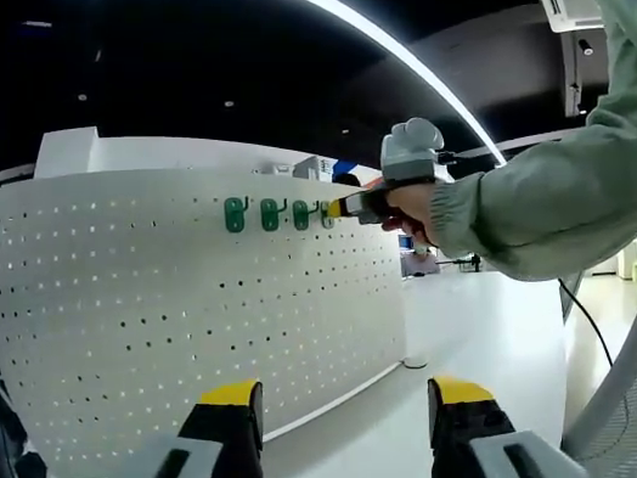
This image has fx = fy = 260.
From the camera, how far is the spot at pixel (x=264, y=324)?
The spot at pixel (x=264, y=324) sits 315mm from the camera.
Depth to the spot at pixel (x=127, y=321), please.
Seen from the camera, the spot at pixel (x=127, y=321) lies at a depth of 208mm.
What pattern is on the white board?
Rows of small holes
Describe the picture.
A person in a pale green sleeve holds a yellow-tipped device near a row of green hooks on a white pegboard, with two yellow-tipped gripper fingers in the foreground.
